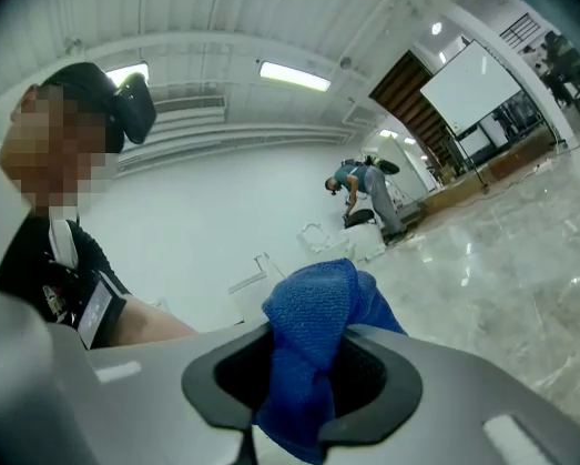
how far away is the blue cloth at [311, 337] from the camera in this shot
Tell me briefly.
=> Around 0.07 m.
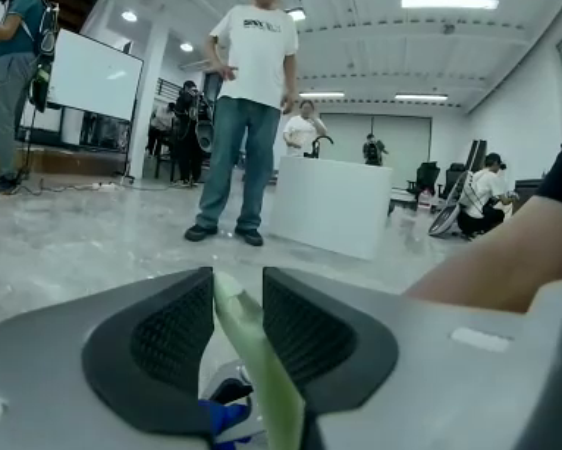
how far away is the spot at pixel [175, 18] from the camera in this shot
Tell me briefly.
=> Around 2.21 m.
